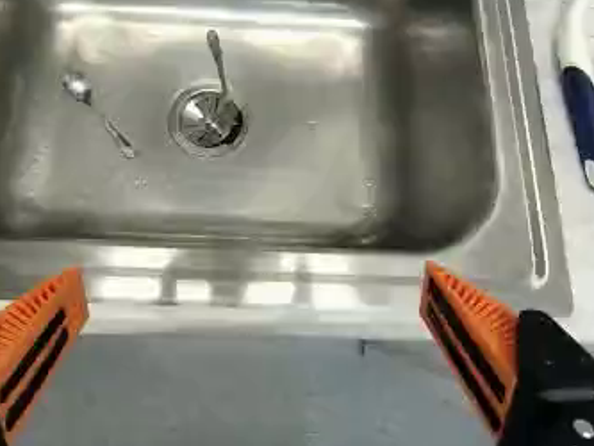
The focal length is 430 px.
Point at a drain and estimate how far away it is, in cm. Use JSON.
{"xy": [207, 132], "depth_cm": 59.0}
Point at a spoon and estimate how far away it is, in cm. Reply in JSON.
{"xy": [77, 84], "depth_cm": 58.3}
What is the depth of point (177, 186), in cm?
56.8
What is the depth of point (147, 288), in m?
0.329
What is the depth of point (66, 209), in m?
0.548
